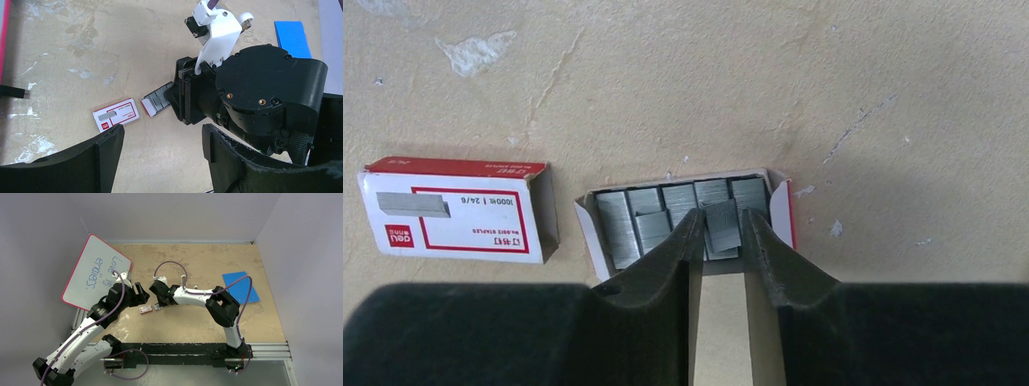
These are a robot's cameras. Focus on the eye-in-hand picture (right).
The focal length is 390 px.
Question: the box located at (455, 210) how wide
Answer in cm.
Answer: 4.0 centimeters.

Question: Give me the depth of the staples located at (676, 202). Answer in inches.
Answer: 6.0 inches.

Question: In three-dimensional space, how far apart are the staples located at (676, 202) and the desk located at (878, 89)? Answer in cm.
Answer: 8.6 centimeters.

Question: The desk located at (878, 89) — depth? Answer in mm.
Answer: 141 millimeters.

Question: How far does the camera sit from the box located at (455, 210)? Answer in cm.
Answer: 15.0 centimeters.

